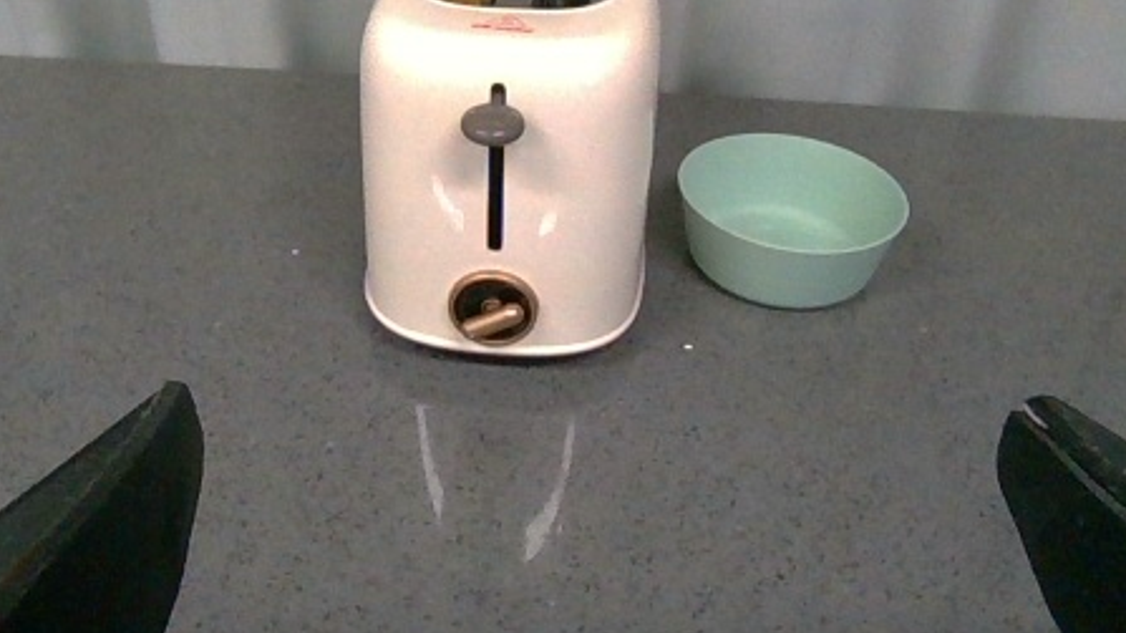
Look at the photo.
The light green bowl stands 0.048 m high.
